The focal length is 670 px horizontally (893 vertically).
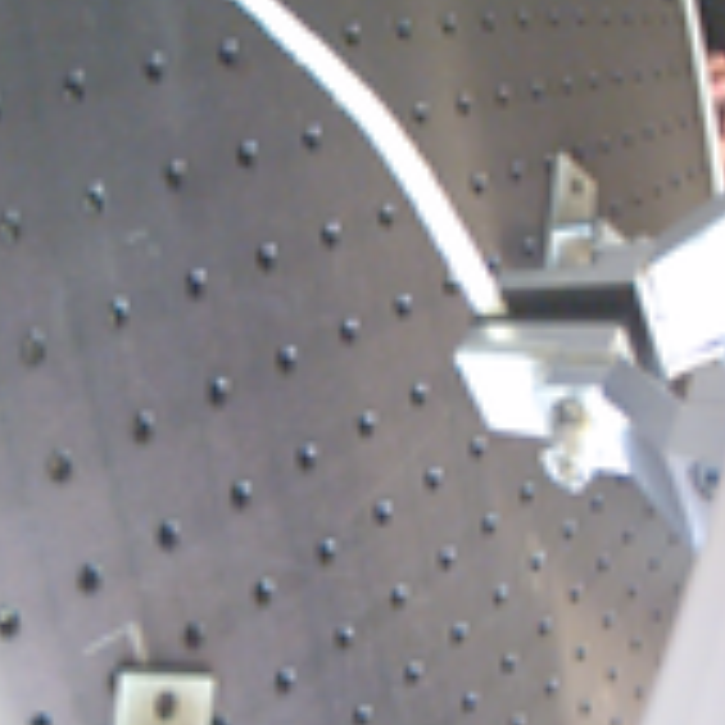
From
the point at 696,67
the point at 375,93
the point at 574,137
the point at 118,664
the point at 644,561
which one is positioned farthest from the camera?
the point at 696,67

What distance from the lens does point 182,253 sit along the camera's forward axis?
0.192 m

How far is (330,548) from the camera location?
0.737 ft

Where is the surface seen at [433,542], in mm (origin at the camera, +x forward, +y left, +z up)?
(252, -27, -51)

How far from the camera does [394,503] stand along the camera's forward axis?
0.241m

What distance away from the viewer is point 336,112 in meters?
0.226

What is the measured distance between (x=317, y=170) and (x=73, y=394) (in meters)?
0.098

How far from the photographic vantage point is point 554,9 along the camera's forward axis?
306 millimetres

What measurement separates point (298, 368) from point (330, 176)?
0.050 m

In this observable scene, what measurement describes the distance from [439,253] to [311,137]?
0.203ft

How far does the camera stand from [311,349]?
0.220 meters

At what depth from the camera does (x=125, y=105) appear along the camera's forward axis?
18.1 cm

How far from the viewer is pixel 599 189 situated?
12.76 inches

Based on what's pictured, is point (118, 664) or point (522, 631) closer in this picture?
point (118, 664)

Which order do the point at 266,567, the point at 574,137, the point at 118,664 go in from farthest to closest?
the point at 574,137
the point at 266,567
the point at 118,664

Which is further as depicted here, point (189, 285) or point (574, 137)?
point (574, 137)

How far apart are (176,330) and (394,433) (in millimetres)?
86

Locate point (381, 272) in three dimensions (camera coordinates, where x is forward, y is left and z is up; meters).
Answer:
(0.238, -0.007, 0.024)

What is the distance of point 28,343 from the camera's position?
0.167 m

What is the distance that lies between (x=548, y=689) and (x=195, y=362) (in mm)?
211

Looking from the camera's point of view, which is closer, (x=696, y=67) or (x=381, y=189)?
(x=381, y=189)

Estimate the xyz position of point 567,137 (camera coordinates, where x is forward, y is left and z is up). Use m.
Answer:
(0.308, -0.099, 0.081)
